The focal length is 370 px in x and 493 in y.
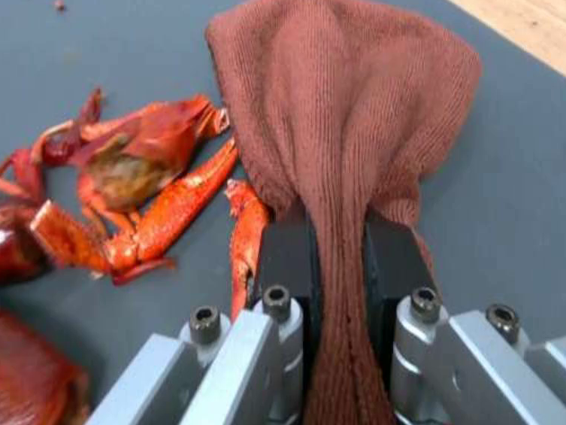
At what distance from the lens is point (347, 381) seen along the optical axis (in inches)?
3.74

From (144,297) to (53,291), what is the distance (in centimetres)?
3.3

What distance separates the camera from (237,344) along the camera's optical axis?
7.4cm

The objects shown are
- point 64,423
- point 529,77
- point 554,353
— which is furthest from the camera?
point 529,77

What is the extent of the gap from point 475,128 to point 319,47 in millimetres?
77

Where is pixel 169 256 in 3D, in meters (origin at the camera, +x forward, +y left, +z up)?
(0.140, 0.042, -0.012)

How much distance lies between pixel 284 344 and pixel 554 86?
17.3 centimetres

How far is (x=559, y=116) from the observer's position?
0.537ft

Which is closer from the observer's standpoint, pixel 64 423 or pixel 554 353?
pixel 554 353

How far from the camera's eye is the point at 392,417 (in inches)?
3.65

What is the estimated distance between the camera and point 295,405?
0.292 feet

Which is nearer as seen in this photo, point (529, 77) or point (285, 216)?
point (285, 216)

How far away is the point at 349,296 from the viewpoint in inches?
4.08

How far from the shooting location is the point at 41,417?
0.356ft

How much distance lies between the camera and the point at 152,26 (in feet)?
0.647

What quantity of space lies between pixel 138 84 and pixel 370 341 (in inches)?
5.53

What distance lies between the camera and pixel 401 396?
8.9 cm

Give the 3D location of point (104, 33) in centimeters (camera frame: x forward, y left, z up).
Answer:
(19.5, 9.3, 7.0)

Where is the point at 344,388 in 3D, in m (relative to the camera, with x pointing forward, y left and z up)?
(0.095, -0.016, -0.034)

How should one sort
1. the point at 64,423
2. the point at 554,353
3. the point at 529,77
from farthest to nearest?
the point at 529,77, the point at 64,423, the point at 554,353

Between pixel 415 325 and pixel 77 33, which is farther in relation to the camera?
pixel 77 33

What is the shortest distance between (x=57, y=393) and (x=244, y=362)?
0.248ft

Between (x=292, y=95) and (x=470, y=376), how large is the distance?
0.093 m
